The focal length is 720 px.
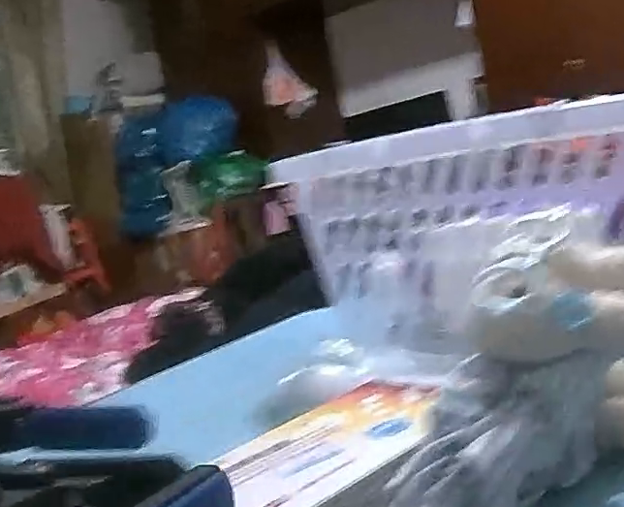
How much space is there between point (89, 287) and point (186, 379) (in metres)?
3.19

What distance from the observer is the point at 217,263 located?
10.869 ft

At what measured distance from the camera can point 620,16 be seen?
2294mm

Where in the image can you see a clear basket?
(548, 199)

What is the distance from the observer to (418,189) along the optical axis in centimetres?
34.6

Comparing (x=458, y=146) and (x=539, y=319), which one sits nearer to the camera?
(x=539, y=319)

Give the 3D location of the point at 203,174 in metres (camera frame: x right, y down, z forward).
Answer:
(-0.516, -0.369, 3.390)

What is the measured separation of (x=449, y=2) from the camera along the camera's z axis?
10.570 ft

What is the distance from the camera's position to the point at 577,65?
2440 millimetres

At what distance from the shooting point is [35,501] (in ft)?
0.65

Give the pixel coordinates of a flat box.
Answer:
[326, 470]

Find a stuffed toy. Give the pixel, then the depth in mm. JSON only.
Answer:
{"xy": [519, 412], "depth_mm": 200}

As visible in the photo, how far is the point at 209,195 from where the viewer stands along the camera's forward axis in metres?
3.37

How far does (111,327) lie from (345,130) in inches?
70.50

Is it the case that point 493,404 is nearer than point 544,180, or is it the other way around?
point 493,404

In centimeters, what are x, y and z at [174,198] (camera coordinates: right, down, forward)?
(-66.8, -26.8, 346.3)

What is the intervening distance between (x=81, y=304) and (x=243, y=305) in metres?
1.93

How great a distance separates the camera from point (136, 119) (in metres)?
3.66

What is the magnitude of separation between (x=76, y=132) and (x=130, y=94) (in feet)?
1.36

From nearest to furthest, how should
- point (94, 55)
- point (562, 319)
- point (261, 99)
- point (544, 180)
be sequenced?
point (562, 319) < point (544, 180) < point (261, 99) < point (94, 55)
